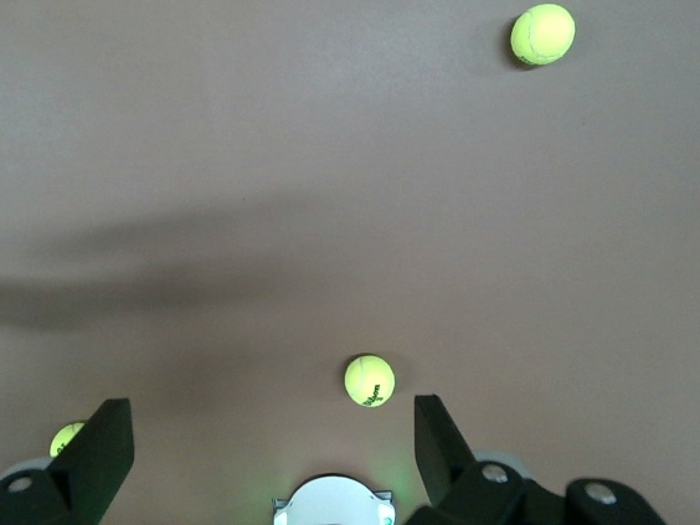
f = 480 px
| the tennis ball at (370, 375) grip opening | 6.5 cm |
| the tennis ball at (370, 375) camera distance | 64.0 cm |
